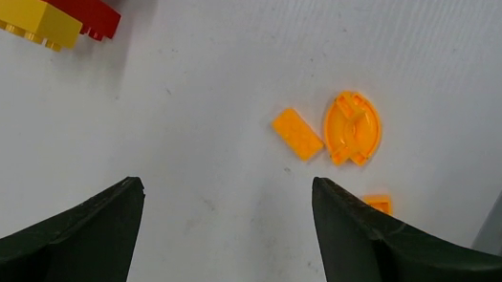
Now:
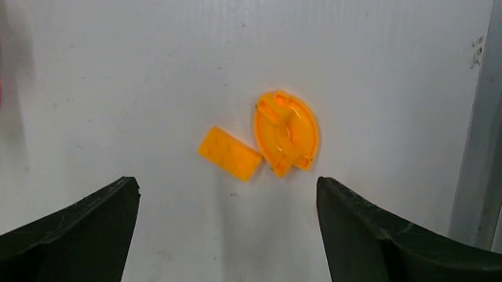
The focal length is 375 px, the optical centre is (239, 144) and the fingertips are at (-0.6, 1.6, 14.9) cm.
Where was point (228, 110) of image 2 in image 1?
[307, 97]
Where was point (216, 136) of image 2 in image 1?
[289, 116]
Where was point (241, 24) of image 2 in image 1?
[342, 28]
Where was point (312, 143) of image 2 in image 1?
[371, 144]
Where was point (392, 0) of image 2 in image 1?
[479, 44]
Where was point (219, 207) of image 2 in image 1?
[271, 177]
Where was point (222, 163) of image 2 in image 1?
[287, 140]
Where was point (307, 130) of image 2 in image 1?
[371, 132]
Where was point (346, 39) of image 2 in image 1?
[429, 66]
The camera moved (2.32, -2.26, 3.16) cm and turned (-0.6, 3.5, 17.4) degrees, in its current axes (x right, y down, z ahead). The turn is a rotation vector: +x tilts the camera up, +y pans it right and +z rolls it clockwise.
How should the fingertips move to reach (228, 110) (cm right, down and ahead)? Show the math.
Match in image 1: (307, 97)
Lens distortion: small
With the camera's turn undone = (307, 97) rotated by (0.6, -3.5, -17.4) degrees = (266, 79)
Shift in x = 266 - 228 = 38 px
Pixels from centre = 266 - 239 = 27 px
Depth = (focal length * move right - pixels from centre * move ahead) / shift = (375 * 2.32 - 27 * 3.16) / 38 = (870 - 85.32) / 38 = 784.68 / 38 = 20.6 cm
Right of the camera = (x - centre x) * depth / focal length = (228 - 239) * 20.6 / 375 = -0.6 cm
Down from the camera = (y - centre y) * depth / focal length = (110 - 144) * 20.6 / 375 = -1.9 cm
Offset = (right, down, depth) - fingertips = (-0.6, -1.9, 20.6) - (-0.6, 1.6, 14.9) = (0.0, -3.5, 5.7) cm
Between the fingers? no
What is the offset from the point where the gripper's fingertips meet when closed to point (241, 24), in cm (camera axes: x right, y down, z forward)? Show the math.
Match in image 1: (342, 28)
Lens distortion: small
With the camera's turn undone = (342, 28) rotated by (0.6, -3.5, -17.4) degrees = (279, 3)
Shift in x = 279 - 241 = 38 px
Pixels from centre = 279 - 239 = 40 px
Depth = (focal length * move right - pixels from centre * move ahead) / shift = (375 * 2.32 - 40 * 3.16) / 38 = (870 - 126.4) / 38 = 743.6 / 38 = 19.6 cm
Right of the camera = (x - centre x) * depth / focal length = (241 - 239) * 19.6 / 375 = 0.1 cm
Down from the camera = (y - centre y) * depth / focal length = (24 - 144) * 19.6 / 375 = -6.3 cm
Offset = (right, down, depth) - fingertips = (0.1, -6.3, 19.6) - (-0.6, 1.6, 14.9) = (0.7, -7.9, 4.7) cm
Between the fingers? no
